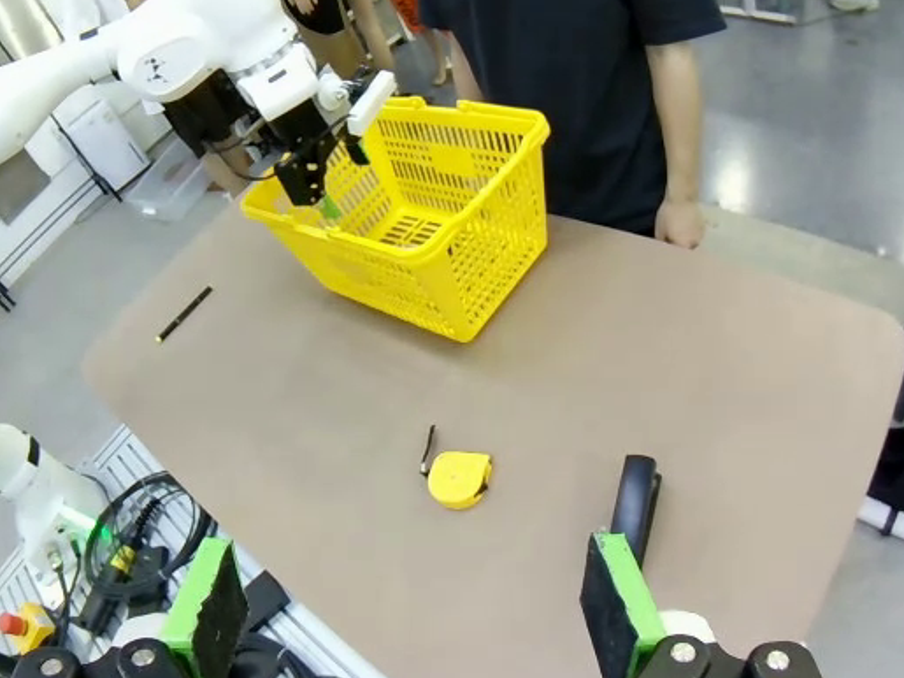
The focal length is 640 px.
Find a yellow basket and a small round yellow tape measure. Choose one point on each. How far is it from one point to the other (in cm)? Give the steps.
Yellow basket: at (401, 225), depth: about 96.3 cm
Small round yellow tape measure: at (457, 480), depth: about 63.1 cm
Difference in the image plane: about 32.6 cm
Depth difference = 96.3 - 63.1 = 33.2 cm
Straight-line distance = sqrt(difference in the image plane^2 + depth difference^2) = sqrt(32.6^2 + 33.2^2) = 46.5 cm
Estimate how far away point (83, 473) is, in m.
1.12
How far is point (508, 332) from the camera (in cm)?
75.8
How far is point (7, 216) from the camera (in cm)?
378.6
